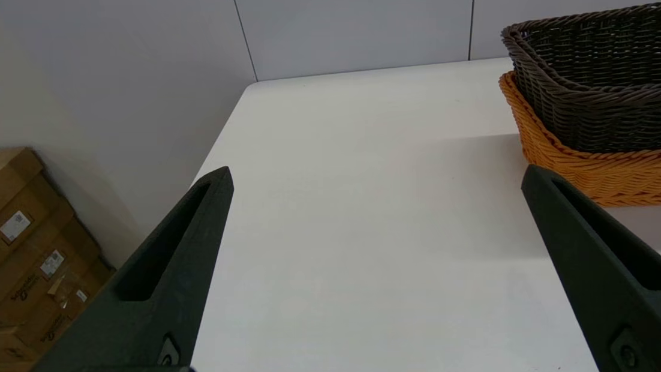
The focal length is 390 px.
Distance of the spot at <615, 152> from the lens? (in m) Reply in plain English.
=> From where the picture was taken, the spot at <615, 152> is about 0.326 metres away.
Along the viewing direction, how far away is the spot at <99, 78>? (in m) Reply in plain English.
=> From where the picture was taken, the spot at <99, 78> is about 0.751 metres away.
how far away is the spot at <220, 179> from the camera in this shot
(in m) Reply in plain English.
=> The distance from the camera to the spot at <220, 179> is 0.113 metres.
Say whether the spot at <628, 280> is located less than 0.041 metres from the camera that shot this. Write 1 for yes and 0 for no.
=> 0
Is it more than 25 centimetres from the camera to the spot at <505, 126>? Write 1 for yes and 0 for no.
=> 1
